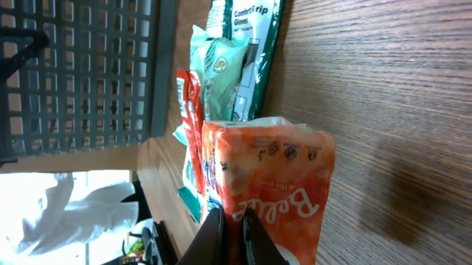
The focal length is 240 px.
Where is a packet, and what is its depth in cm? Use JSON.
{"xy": [268, 162], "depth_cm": 8.8}
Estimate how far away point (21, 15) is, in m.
0.319
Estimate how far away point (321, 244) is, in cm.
14.9
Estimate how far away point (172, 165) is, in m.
0.445
